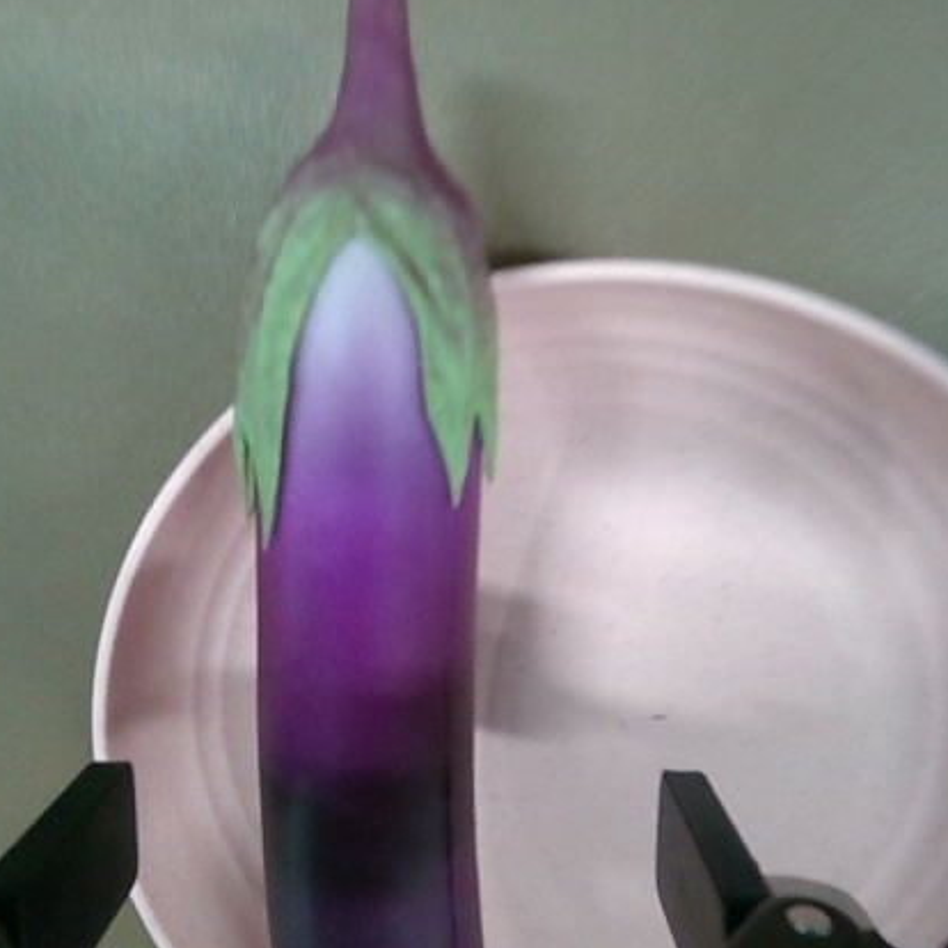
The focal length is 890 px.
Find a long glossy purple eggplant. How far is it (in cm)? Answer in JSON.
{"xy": [367, 383], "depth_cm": 11.6}
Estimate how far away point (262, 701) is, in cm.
13.9
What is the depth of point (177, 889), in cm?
18.7
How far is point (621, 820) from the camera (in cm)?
19.4
